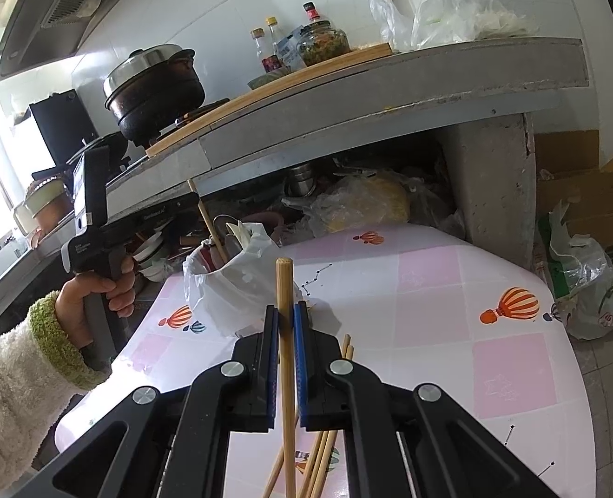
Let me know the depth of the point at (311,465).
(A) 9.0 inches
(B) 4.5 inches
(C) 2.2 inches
A
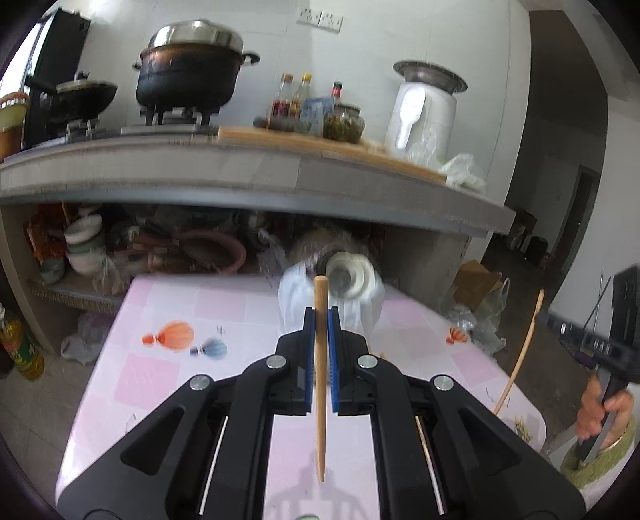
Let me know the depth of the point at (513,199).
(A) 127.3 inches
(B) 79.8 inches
A
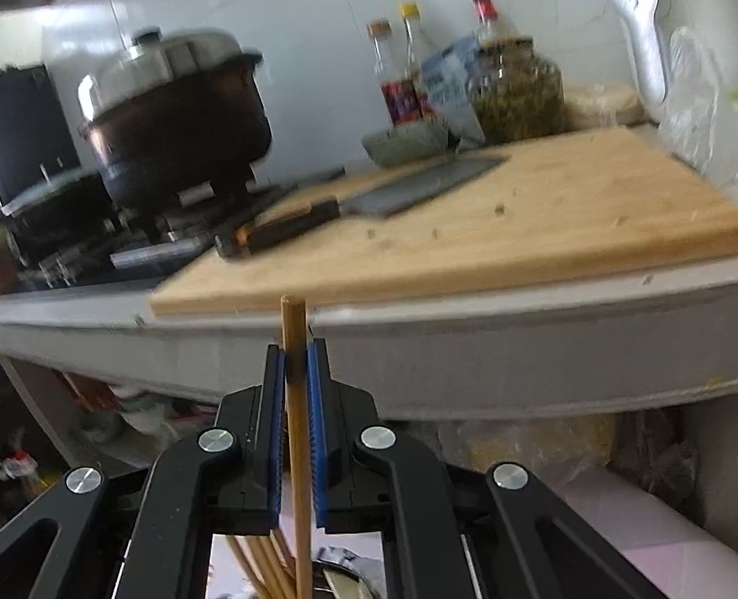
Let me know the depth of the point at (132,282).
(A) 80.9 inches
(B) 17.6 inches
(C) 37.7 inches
B
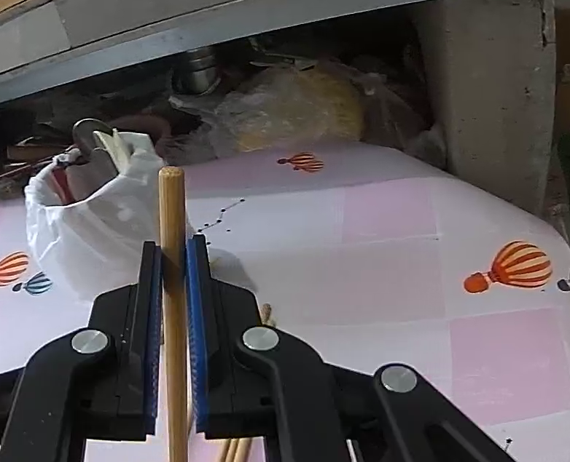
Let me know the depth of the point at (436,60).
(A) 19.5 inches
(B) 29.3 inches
A
